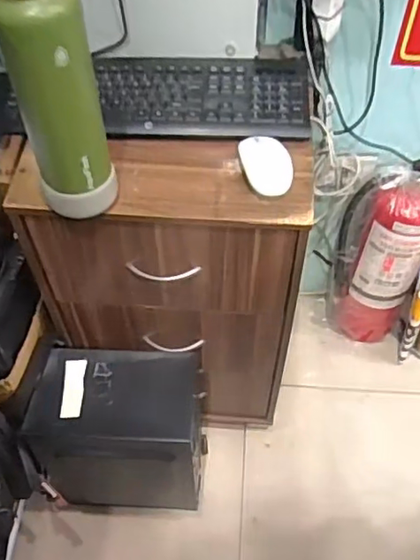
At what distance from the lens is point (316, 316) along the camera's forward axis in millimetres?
1366

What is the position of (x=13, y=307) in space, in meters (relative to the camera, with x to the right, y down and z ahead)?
(-0.307, 0.046, 0.868)

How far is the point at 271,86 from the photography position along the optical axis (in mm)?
868

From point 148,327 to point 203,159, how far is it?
0.994 ft

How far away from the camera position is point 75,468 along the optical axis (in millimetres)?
1077

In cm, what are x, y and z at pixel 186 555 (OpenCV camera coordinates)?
(-4.8, 54.8, 102.0)

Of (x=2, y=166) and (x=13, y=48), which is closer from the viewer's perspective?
(x=13, y=48)

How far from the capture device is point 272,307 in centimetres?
87.8

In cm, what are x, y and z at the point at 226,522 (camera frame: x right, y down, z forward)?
(3.5, 49.6, 106.2)

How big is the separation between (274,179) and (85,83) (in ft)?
0.86

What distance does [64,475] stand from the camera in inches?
42.22

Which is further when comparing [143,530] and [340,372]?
[340,372]

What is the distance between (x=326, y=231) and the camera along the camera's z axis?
127.6cm

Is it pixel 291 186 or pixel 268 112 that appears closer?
pixel 291 186

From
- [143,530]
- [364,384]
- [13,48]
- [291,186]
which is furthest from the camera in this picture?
[364,384]

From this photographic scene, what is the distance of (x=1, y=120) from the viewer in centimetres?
85.0

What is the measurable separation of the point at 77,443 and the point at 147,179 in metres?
0.43

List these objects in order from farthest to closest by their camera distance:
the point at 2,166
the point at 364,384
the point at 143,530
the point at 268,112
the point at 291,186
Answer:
the point at 364,384
the point at 143,530
the point at 2,166
the point at 268,112
the point at 291,186

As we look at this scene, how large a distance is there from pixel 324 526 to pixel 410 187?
0.68m

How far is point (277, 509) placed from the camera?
108.3 centimetres

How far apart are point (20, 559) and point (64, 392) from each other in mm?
419

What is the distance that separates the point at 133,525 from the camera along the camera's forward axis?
108.4 centimetres

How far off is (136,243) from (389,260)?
0.58m
